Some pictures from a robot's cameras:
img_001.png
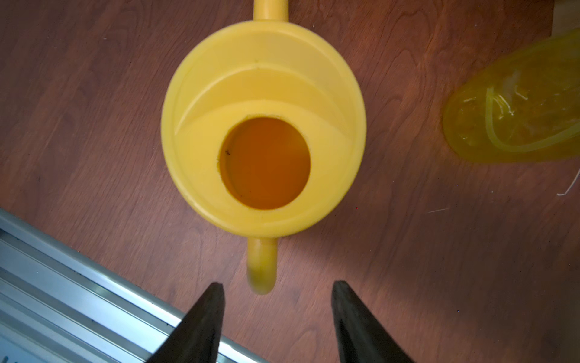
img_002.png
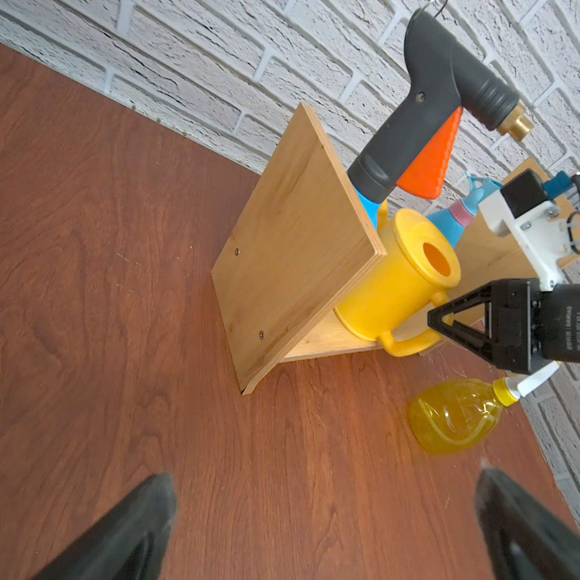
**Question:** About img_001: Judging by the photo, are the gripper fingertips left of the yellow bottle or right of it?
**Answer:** Left.

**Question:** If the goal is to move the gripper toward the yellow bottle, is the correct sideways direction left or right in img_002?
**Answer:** Right.

